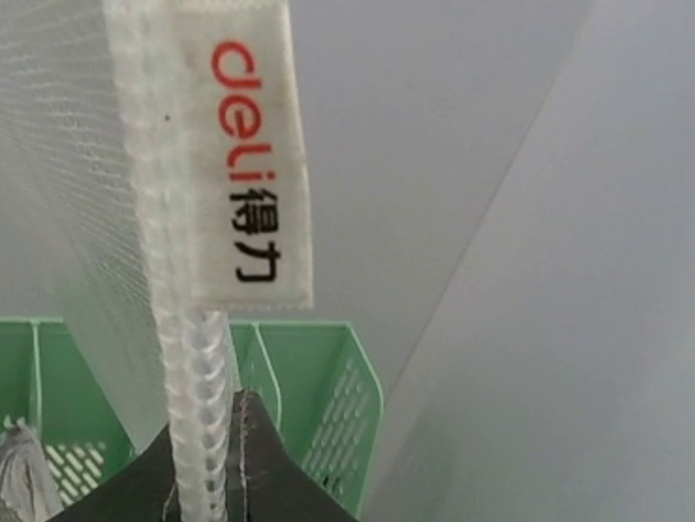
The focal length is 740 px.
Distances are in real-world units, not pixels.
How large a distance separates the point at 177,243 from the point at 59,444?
21.43 inches

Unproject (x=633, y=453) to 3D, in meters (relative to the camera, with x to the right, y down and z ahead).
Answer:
(0.157, 0.107, 0.418)

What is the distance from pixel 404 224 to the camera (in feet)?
2.067

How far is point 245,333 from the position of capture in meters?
0.548

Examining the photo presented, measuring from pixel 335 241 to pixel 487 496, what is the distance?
0.775 feet

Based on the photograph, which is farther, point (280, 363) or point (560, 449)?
point (280, 363)

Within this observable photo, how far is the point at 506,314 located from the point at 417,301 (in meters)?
0.128

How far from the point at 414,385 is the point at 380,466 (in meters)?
0.098

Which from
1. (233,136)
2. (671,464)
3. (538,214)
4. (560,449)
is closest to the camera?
(233,136)

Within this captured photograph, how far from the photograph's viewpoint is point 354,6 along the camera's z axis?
0.517 meters

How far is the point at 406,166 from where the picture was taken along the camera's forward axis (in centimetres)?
59.8

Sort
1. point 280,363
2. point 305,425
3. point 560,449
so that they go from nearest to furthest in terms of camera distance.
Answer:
1. point 560,449
2. point 280,363
3. point 305,425

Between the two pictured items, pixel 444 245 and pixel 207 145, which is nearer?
pixel 207 145

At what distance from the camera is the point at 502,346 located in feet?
1.839

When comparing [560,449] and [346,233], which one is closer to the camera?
[560,449]

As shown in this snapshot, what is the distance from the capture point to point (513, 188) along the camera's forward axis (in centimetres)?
59.0

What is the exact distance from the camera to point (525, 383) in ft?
1.720

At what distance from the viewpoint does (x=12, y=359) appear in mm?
483

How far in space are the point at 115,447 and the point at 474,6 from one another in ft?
1.413

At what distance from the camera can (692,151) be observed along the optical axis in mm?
424

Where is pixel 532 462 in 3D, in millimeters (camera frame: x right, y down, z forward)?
(123, 136, 501)

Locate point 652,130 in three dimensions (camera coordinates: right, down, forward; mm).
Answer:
(174, -74, 455)

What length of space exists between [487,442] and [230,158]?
51.8cm
